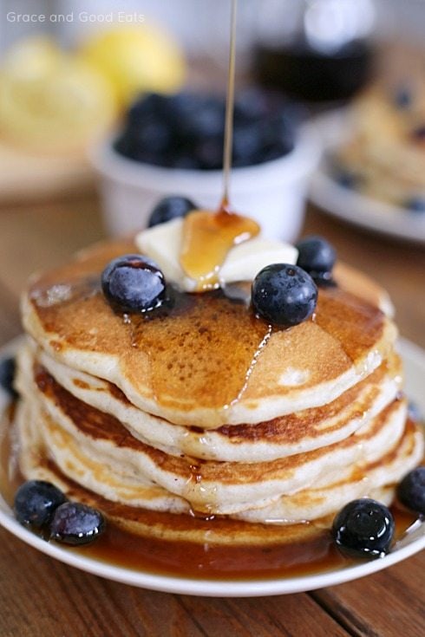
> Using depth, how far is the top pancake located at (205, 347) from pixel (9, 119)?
28.2cm
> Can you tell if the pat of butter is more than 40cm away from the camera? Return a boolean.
false
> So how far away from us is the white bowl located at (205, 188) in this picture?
44.0cm
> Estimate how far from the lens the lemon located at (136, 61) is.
61.0cm
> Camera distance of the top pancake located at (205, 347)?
31.0cm
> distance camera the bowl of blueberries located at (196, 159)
44.9cm
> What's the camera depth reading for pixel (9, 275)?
45.6cm
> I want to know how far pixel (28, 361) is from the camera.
34.6cm
